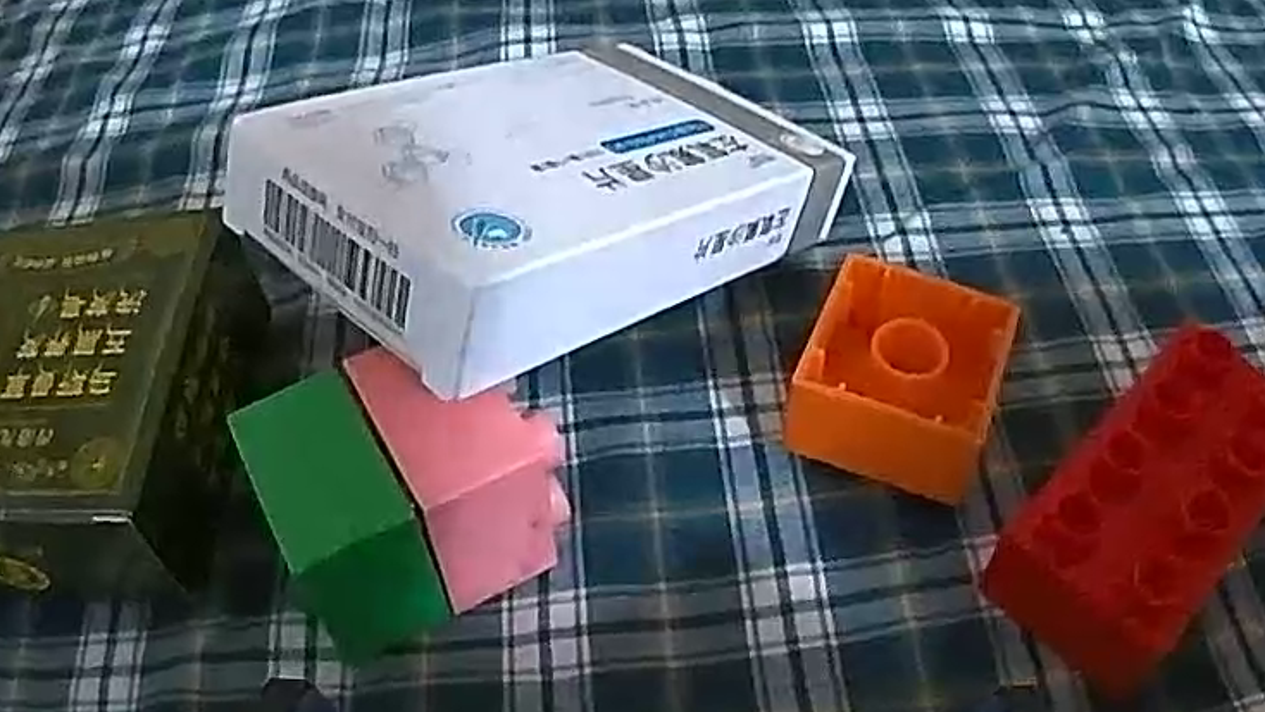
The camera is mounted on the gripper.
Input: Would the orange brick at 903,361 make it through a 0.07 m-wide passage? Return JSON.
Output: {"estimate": true}
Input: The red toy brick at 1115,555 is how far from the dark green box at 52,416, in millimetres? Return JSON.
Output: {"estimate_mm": 168}
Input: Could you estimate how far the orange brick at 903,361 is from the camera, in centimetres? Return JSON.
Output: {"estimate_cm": 17}
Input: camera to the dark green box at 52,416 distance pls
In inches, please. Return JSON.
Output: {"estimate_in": 6}
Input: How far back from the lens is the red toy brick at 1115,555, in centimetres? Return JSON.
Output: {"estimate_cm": 15}
